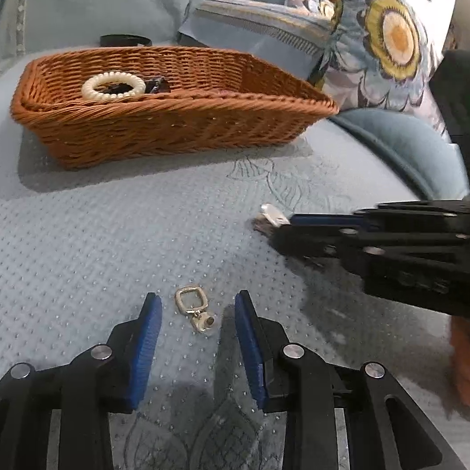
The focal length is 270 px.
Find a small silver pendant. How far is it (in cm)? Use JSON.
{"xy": [192, 313], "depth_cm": 12.8}
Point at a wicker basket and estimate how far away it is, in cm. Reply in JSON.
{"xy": [163, 135], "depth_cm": 19.1}
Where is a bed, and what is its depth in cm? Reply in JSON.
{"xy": [30, 241], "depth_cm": 13.9}
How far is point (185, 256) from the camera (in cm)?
15.1
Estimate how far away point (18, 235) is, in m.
0.140
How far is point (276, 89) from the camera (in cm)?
29.4
